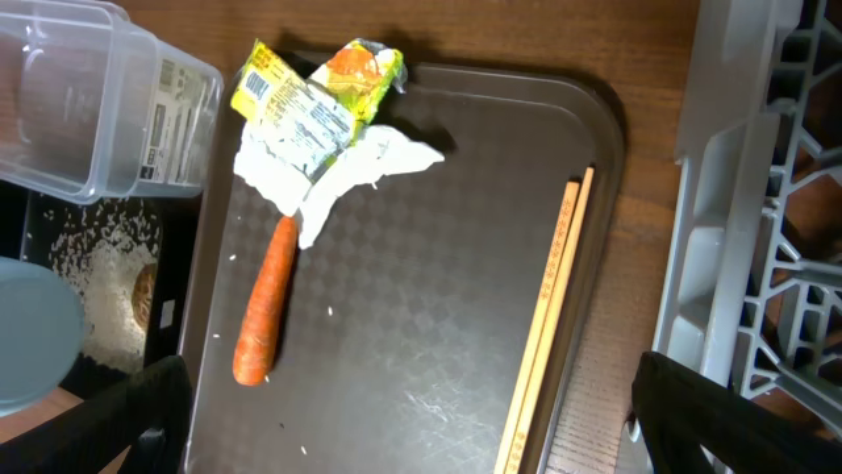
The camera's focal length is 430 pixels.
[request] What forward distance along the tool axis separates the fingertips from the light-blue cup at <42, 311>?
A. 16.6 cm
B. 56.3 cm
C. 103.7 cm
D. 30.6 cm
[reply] A. 16.6 cm
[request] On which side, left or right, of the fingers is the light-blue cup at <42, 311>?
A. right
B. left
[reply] B. left
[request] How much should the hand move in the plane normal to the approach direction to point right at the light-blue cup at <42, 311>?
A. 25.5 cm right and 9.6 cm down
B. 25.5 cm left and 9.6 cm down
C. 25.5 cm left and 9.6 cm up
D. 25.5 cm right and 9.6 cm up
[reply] B. 25.5 cm left and 9.6 cm down
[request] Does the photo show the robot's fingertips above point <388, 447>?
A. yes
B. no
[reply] A. yes
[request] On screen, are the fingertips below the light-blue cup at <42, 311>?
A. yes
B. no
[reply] A. yes
